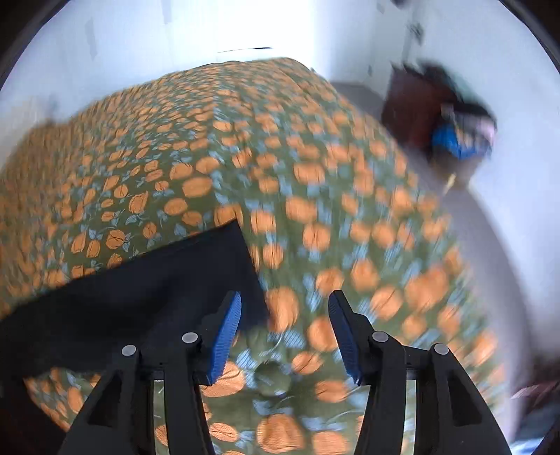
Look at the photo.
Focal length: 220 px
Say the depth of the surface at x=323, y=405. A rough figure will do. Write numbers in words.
One hundred ninety-eight millimetres.
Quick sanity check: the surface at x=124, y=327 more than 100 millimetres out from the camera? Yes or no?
Yes.
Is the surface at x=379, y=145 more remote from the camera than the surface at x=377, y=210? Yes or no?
Yes.
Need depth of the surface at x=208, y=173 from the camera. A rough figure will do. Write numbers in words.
Three hundred seventy-six millimetres.
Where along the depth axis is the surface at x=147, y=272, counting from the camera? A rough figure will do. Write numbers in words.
Two hundred sixty-seven millimetres.
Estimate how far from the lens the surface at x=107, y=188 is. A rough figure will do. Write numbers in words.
Three hundred seventy-four millimetres.
